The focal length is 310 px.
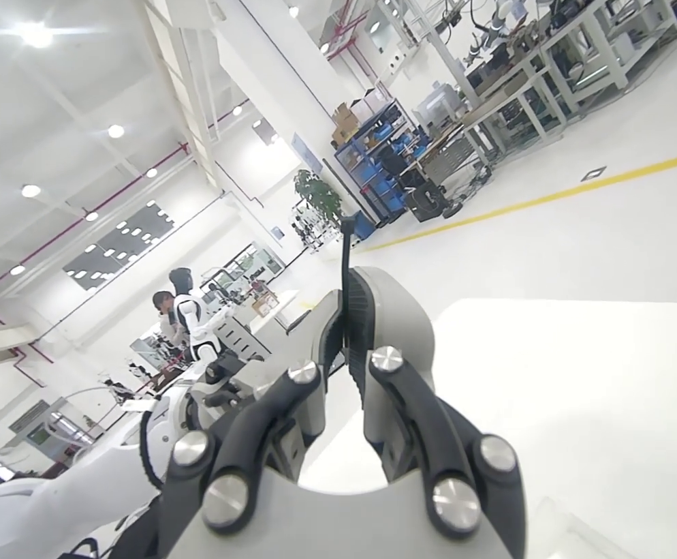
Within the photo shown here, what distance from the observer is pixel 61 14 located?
3732mm

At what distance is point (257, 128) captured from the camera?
6.700 metres

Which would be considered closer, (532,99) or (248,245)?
(532,99)

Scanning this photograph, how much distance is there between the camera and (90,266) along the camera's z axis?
6.090 m

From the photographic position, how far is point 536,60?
10.559 ft

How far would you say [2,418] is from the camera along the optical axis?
5.033 metres

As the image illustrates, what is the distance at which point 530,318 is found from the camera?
51.6 cm

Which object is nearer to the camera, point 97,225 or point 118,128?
point 118,128

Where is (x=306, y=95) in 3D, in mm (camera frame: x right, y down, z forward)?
(-466, -2667, 4493)

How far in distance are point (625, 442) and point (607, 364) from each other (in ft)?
0.344

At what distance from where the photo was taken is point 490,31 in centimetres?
314.8

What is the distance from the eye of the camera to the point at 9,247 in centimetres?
530.9

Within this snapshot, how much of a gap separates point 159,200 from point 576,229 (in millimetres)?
7145

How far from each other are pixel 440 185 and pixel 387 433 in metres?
4.637

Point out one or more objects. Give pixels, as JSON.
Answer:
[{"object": "thin black plastic zip tie", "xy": [347, 243]}]

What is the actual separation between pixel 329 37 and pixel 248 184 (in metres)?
3.222

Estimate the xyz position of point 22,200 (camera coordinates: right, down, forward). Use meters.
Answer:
(-4.990, -1.231, 4.926)

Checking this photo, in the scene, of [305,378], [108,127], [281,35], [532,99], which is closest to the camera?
[305,378]
